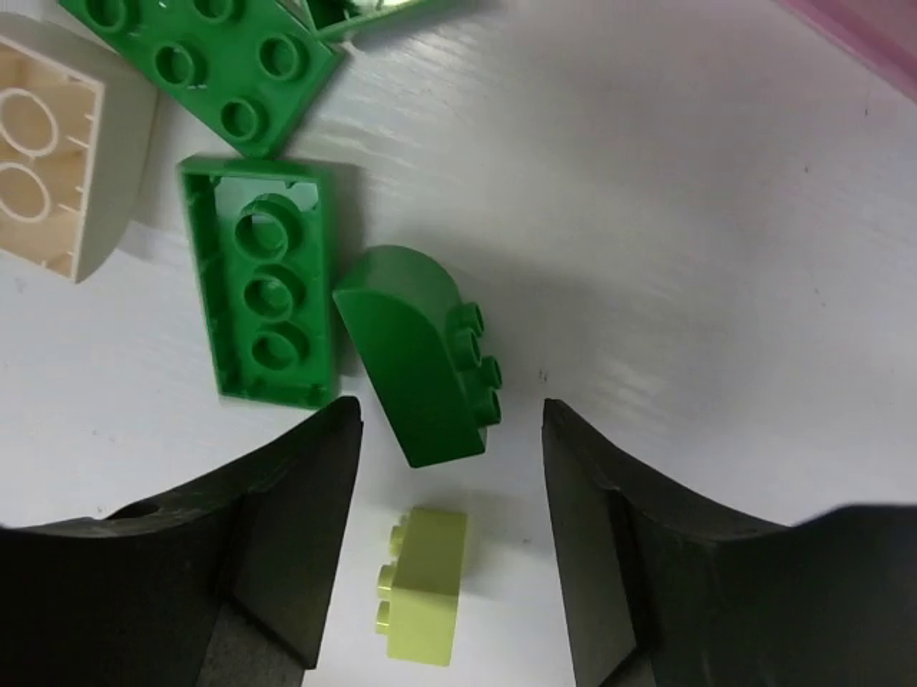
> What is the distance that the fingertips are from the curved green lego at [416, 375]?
Roughly 28 mm
